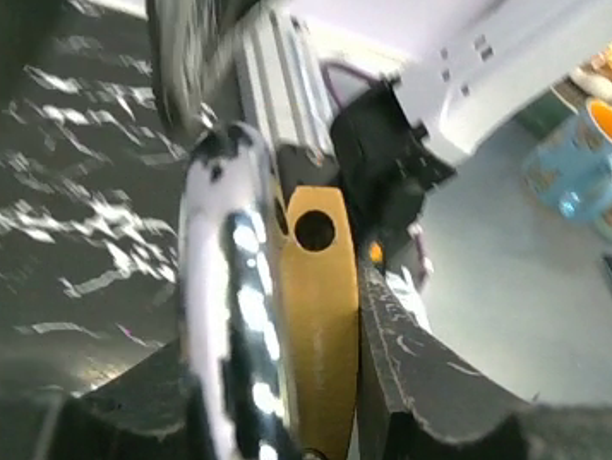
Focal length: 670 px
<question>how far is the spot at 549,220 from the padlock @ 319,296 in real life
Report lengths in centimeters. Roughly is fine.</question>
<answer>72</answer>
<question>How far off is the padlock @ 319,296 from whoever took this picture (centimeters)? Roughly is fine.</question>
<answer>12</answer>
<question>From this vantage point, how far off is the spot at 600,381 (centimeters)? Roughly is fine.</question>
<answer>65</answer>
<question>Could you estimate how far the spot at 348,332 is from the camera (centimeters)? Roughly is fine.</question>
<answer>12</answer>
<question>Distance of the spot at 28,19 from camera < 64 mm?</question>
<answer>no</answer>
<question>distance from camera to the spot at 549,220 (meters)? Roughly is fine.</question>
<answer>0.78</answer>
